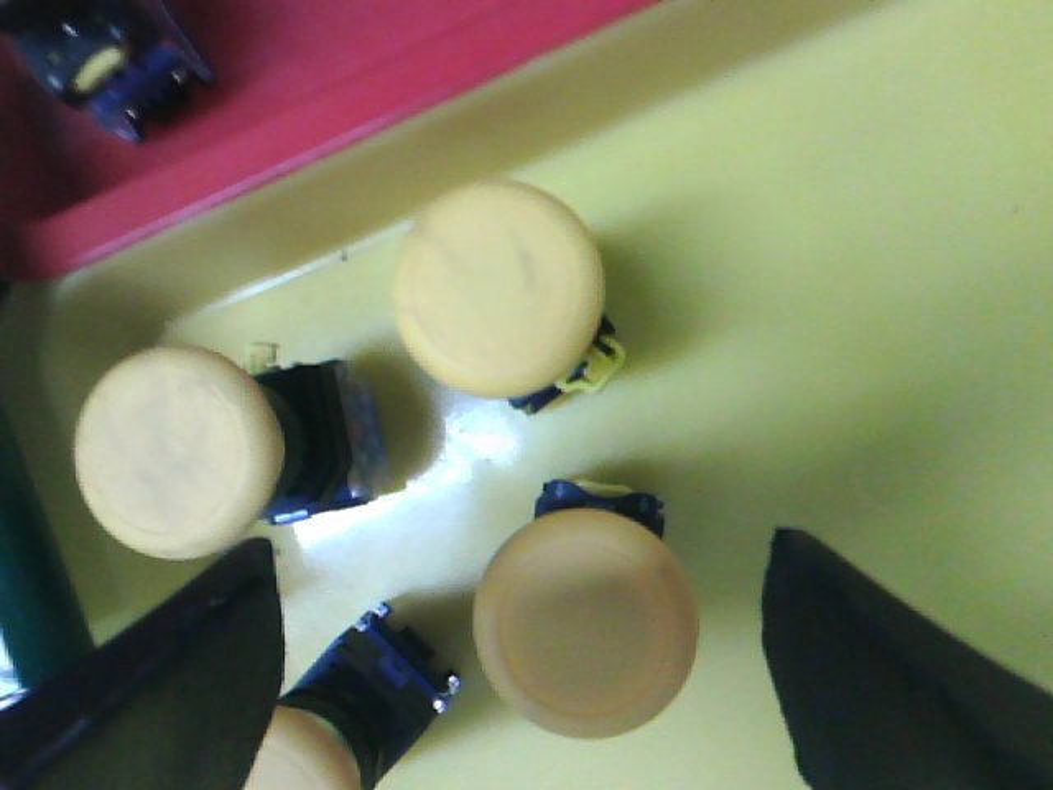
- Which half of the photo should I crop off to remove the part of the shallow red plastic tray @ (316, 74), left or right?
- left
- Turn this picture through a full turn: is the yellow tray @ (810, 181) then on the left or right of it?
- right
